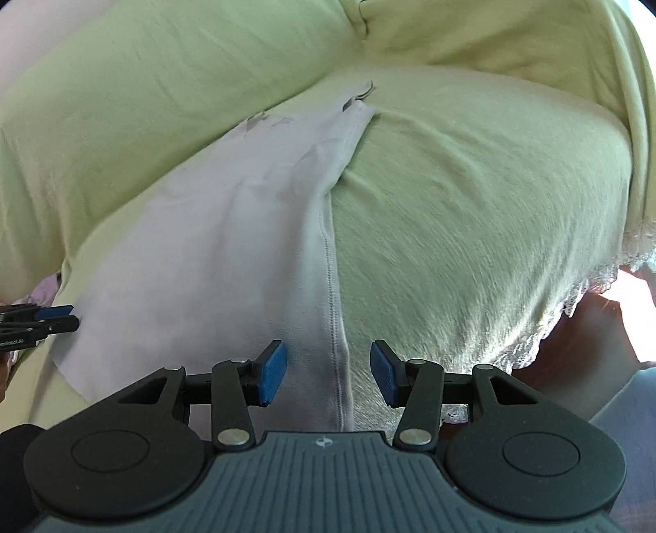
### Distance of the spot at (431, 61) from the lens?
Looks like 440 millimetres.

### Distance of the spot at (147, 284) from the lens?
Looks like 238 millimetres.

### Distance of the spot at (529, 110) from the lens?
Looks like 229 millimetres.

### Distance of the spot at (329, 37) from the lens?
Looks like 516 millimetres.

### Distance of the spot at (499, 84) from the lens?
Looks like 295 millimetres.

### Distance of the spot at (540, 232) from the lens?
Looks like 177 millimetres.

